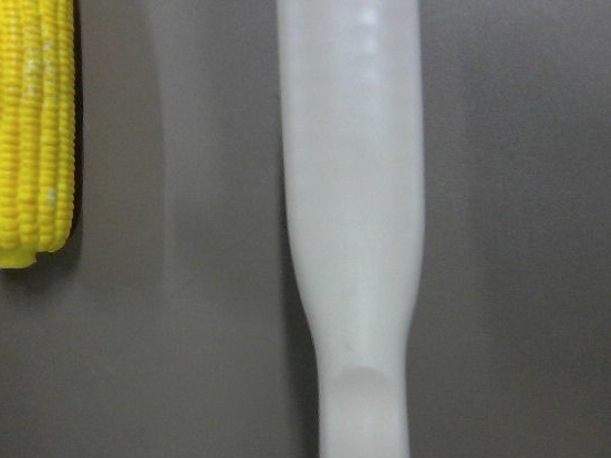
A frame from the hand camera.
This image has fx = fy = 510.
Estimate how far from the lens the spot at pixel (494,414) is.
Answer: roughly 23.6 cm
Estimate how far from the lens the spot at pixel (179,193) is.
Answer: roughly 26.7 cm
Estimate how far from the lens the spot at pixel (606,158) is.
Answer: roughly 22.3 cm
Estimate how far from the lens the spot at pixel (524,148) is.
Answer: roughly 23.0 cm
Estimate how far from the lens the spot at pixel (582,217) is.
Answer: roughly 22.6 cm
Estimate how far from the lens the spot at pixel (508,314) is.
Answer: roughly 23.4 cm
